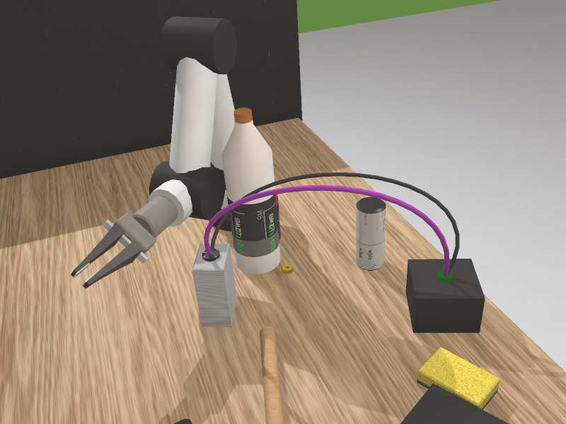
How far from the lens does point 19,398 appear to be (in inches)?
34.79

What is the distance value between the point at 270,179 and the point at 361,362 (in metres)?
0.343

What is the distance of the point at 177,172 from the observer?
1.007 metres

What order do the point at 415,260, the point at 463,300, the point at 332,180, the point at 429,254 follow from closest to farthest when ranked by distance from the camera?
1. the point at 463,300
2. the point at 415,260
3. the point at 429,254
4. the point at 332,180

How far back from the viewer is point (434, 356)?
86.9 cm

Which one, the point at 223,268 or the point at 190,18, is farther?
the point at 190,18

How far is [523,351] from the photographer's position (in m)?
0.902

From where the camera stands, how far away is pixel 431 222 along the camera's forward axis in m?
0.832

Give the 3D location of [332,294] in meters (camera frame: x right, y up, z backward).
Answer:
(0.088, -0.147, -1.043)

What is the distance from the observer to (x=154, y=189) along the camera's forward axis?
1011mm

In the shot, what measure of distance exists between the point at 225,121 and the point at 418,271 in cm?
44.9

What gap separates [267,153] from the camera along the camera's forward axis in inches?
39.30

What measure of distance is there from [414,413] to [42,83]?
3.817ft

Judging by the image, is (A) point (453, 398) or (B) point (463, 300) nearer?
(A) point (453, 398)

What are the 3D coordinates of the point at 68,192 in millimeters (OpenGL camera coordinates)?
(-520, 47, -1420)

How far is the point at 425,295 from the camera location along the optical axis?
2.993 ft

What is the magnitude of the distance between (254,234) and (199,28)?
0.369 m

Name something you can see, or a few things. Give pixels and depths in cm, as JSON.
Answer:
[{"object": "sponge", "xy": [458, 378], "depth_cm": 83.1}, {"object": "bottle", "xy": [243, 180], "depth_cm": 99.8}, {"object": "can", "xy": [370, 233], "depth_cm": 104.4}]
